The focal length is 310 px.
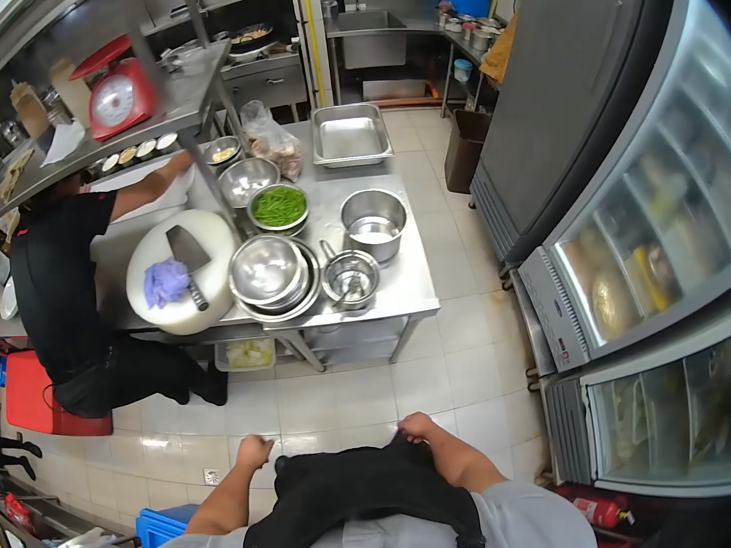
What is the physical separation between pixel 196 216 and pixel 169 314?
1.006 feet

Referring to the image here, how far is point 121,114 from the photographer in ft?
1.228

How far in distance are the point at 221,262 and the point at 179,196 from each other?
1.392ft

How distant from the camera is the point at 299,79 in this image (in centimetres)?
172.9

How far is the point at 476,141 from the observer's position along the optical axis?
4.780 ft

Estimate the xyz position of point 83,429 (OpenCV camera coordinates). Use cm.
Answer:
(-156.5, 89.5, 101.7)

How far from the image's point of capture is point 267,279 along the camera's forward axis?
2.360 feet

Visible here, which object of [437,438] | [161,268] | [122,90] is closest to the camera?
[122,90]

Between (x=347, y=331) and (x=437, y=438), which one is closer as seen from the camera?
(x=437, y=438)

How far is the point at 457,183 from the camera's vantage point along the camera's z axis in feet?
6.043

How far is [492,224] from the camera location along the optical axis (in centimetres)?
154.4

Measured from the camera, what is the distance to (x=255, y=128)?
855 millimetres

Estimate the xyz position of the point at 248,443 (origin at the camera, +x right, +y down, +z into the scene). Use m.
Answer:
(-0.268, 0.407, 0.618)

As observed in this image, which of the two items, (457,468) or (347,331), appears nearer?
(457,468)

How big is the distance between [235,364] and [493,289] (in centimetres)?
141.1

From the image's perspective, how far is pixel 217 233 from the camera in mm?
754

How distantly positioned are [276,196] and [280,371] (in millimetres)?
961

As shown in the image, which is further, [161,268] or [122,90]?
[161,268]

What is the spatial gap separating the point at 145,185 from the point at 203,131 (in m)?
0.625

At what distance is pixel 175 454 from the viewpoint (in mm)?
1257

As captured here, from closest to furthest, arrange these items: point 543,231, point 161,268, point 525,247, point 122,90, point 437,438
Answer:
1. point 122,90
2. point 437,438
3. point 161,268
4. point 543,231
5. point 525,247

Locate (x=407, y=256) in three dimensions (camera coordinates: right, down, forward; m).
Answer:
(0.117, -0.049, 0.857)

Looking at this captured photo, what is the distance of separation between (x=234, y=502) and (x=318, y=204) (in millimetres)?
824
